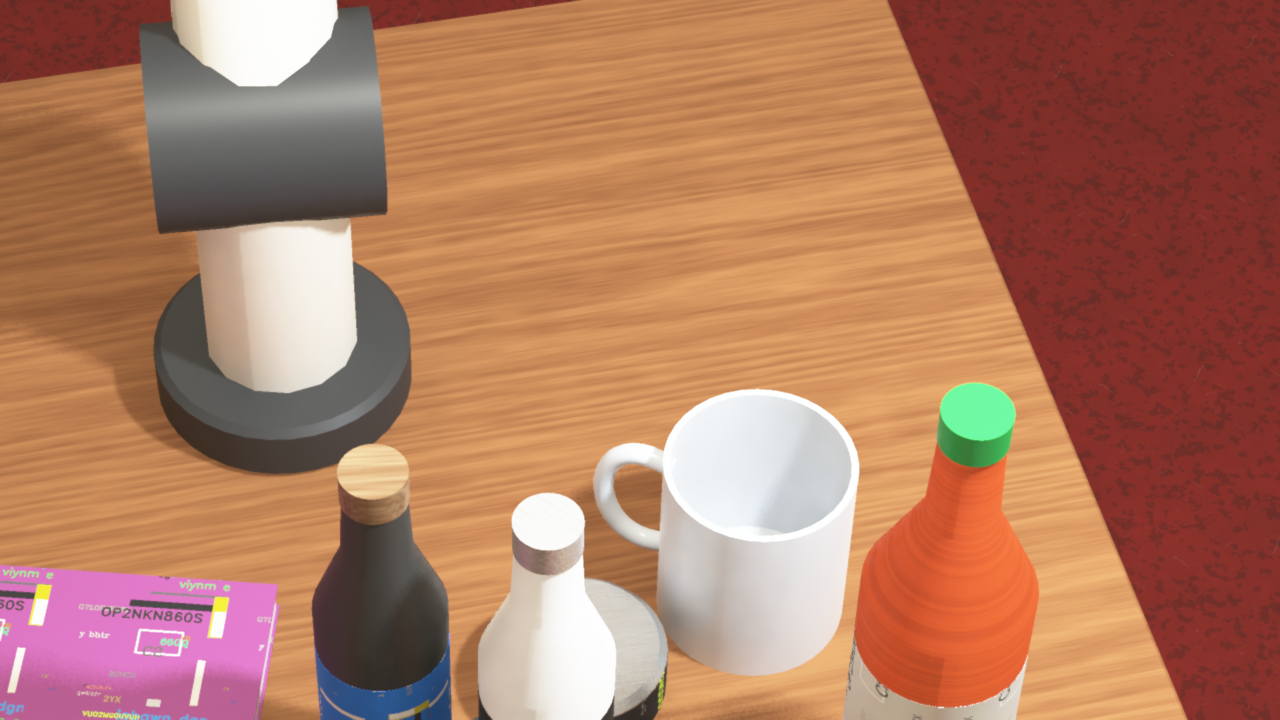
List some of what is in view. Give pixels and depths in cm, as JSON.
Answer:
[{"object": "bottle", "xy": [948, 585], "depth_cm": 137.1}]

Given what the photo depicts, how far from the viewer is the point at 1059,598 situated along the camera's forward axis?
1640 mm

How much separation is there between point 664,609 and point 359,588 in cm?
23.5

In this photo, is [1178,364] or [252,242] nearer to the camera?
[252,242]

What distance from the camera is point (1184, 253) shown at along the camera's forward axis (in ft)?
8.905

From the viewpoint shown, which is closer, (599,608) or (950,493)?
(950,493)

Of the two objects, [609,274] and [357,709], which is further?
[609,274]

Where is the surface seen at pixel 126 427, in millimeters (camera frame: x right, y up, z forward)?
(-263, -35, 1696)

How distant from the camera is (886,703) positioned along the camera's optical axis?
4.679 feet

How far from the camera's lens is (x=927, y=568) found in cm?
137.2

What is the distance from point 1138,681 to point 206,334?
0.501 m

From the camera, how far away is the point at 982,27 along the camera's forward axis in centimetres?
288.5

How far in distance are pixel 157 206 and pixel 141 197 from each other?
26.9 centimetres

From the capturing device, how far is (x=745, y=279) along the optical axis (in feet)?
5.824

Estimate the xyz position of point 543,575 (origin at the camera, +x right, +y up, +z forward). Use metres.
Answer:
(-0.040, -0.089, 1.374)

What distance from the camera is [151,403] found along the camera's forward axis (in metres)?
1.707

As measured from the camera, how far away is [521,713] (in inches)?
56.12

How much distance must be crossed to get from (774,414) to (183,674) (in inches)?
12.13
